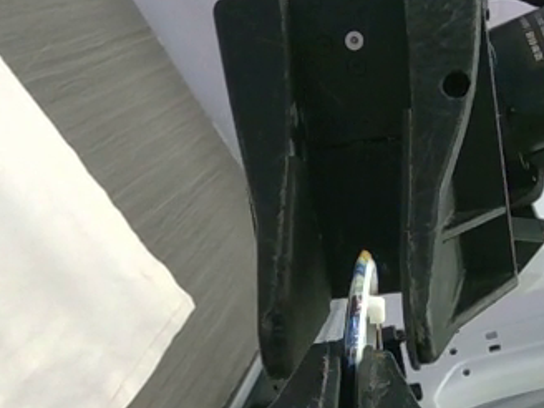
How far into the scene is pixel 140,55, counting from the camera?

28.7 inches.

How far apart, point to point, are pixel 498,143 and pixel 503,218?

0.9 inches.

Can you tell how far pixel 498,143 is from the camera?

8.4 inches.

